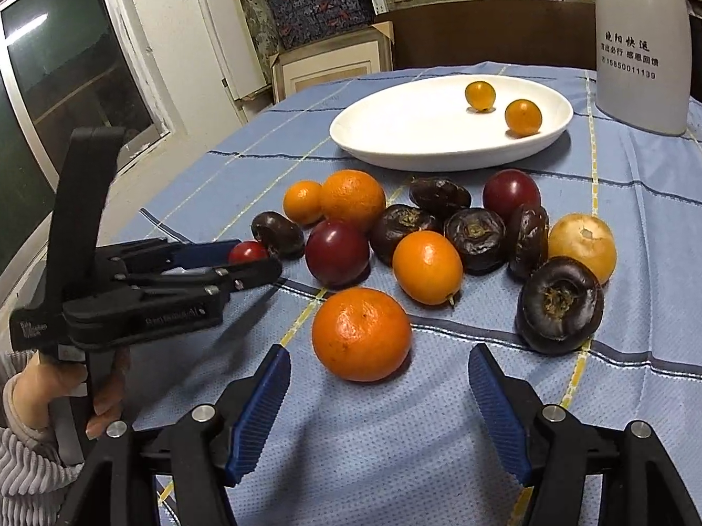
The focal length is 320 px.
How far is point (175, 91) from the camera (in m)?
1.02
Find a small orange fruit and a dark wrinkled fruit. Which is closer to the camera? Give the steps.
Small orange fruit: at (351, 196), depth ~ 20.5 cm
Dark wrinkled fruit: at (561, 301), depth ~ 13.1 cm
Depths: 13.1 < 20.5
Closer: dark wrinkled fruit
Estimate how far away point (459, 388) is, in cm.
13.9
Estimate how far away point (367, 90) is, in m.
0.54
